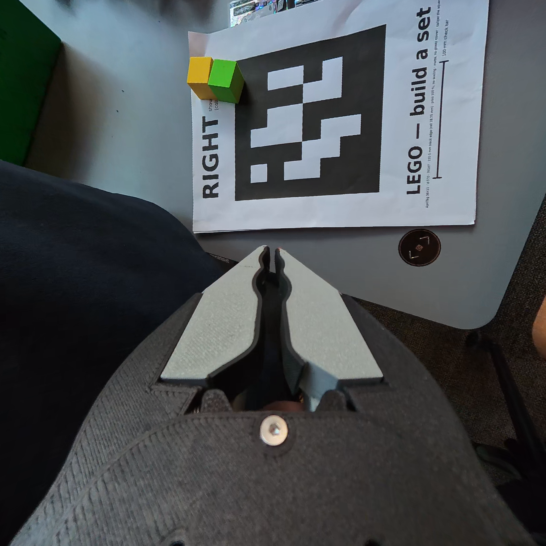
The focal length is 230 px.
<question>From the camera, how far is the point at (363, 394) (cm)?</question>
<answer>6.1 centimeters</answer>
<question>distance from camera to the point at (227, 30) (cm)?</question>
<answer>25.0 centimeters</answer>
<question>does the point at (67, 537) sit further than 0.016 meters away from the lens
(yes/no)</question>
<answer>yes</answer>
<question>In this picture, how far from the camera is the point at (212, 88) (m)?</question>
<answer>0.238 meters</answer>
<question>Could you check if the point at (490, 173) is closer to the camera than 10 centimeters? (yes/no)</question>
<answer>no</answer>
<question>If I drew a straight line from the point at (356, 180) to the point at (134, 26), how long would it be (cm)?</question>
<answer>33.5 centimeters</answer>
